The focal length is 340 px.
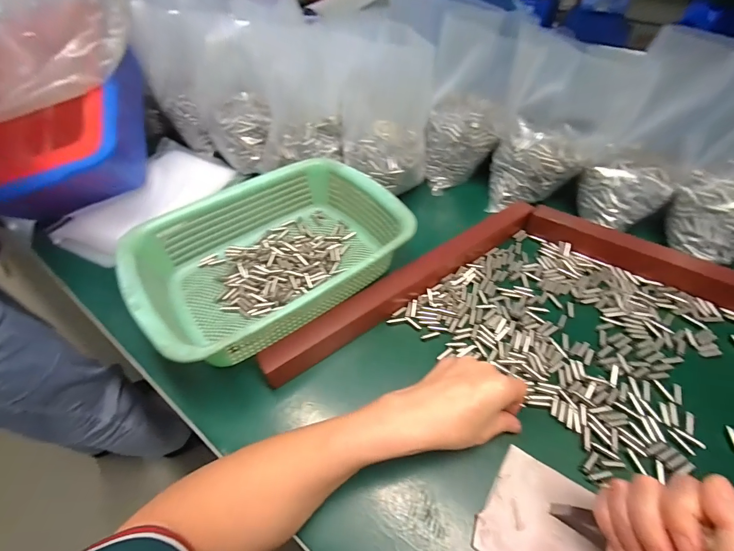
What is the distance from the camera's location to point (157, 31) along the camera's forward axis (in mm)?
525

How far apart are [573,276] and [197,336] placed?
1.477ft

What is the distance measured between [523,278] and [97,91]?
59.3 centimetres

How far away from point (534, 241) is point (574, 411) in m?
0.23

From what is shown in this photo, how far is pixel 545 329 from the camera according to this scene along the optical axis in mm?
371

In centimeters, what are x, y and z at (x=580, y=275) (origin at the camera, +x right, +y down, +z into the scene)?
(26.4, 0.0, 41.6)

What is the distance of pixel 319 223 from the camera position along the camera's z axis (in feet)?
1.60

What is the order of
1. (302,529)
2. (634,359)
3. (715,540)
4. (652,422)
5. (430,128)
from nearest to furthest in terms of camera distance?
1. (715,540)
2. (302,529)
3. (652,422)
4. (634,359)
5. (430,128)

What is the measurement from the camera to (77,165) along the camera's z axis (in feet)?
1.34

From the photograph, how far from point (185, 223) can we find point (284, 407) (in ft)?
0.84

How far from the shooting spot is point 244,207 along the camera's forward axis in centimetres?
46.1

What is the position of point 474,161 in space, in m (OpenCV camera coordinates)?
(0.166, -0.176, 0.521)

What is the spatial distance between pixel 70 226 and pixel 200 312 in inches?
10.94

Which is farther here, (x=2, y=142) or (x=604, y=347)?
(x=2, y=142)

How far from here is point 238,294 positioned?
0.41m

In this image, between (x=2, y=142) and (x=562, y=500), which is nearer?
(x=562, y=500)

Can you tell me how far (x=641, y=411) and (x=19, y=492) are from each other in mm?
1901

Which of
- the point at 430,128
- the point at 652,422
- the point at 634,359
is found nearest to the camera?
the point at 652,422

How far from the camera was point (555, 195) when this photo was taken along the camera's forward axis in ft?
1.73

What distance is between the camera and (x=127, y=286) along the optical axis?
1.070ft

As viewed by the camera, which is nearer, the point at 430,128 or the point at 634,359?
the point at 634,359

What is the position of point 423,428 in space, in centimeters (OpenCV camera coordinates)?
(4.1, 11.1, 24.5)

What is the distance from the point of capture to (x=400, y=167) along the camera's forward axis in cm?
47.5
